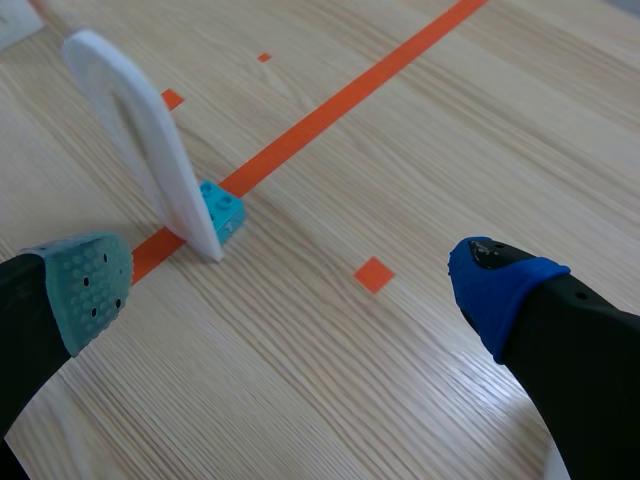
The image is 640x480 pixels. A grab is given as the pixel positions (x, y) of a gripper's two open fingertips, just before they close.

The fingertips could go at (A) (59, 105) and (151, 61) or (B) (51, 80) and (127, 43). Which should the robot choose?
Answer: A

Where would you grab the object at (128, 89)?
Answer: [[84, 108], [150, 71]]

